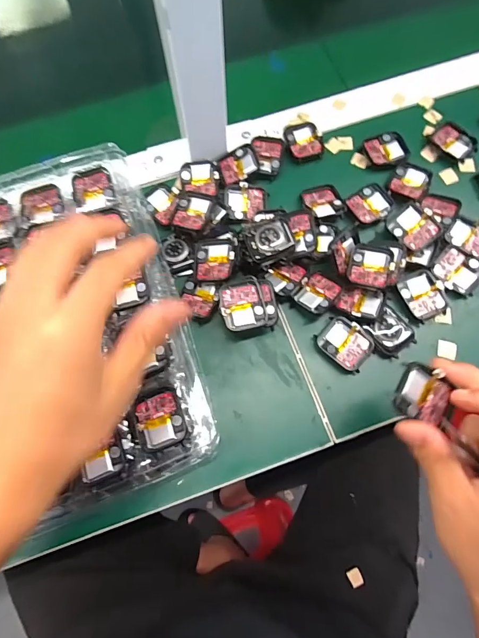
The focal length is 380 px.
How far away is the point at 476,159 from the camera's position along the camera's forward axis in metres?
0.395

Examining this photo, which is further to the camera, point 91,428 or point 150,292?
point 150,292

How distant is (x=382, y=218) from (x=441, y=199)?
0.211 feet

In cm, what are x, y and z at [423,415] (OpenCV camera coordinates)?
(12.0, 6.3, 24.8)

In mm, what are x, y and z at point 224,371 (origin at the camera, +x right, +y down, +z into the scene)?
(-14, 47, 336)

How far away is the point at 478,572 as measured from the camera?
233 mm

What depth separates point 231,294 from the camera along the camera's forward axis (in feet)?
1.075

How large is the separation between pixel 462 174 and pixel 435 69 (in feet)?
0.485

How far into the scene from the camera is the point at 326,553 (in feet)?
1.483

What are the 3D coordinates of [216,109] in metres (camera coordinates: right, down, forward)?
(-0.021, -0.188, 0.334)

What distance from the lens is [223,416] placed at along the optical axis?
0.326 metres

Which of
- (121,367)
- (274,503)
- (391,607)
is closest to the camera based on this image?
(121,367)

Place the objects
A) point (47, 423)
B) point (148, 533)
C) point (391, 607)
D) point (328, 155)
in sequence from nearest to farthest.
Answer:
point (47, 423)
point (328, 155)
point (391, 607)
point (148, 533)

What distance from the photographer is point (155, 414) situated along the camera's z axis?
28.1cm

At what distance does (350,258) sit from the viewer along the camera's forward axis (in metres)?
0.349

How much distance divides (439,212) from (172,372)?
29.8 centimetres

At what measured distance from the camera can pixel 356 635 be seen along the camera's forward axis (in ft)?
1.302

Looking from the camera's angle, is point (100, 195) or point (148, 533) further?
point (148, 533)

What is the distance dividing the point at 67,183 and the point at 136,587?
580mm

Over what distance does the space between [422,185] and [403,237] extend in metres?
0.070

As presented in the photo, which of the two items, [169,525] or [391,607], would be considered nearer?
[391,607]

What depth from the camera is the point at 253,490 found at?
821 mm
